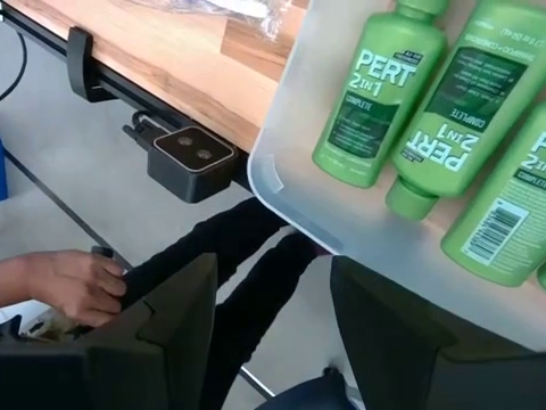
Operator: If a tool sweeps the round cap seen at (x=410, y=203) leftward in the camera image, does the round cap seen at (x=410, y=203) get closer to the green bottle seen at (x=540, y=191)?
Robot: no
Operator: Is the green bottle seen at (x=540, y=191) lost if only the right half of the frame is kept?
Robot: no
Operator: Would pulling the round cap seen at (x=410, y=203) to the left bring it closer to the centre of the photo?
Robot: yes
